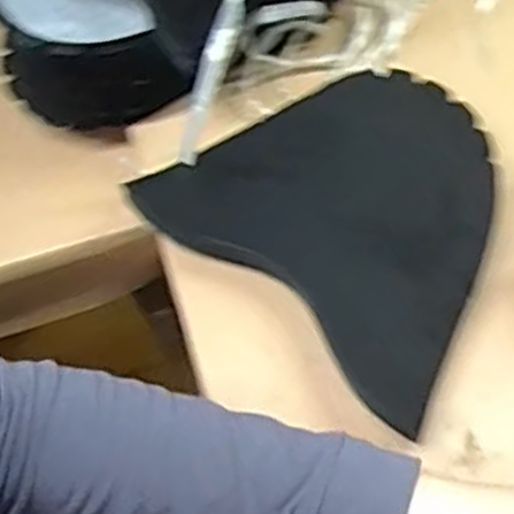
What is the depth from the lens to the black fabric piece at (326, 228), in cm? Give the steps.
Opposite edges: (128, 185), (421, 432)
True size across the line of sight ≈ 28.7 cm
Size in the image = √((421 - 128)² + (432 - 185)²) = 383 px
Focal length ≈ 820 px
Depth = focal length · true size / size in the image = 820 · 28.7 / 383 = 61.4 cm
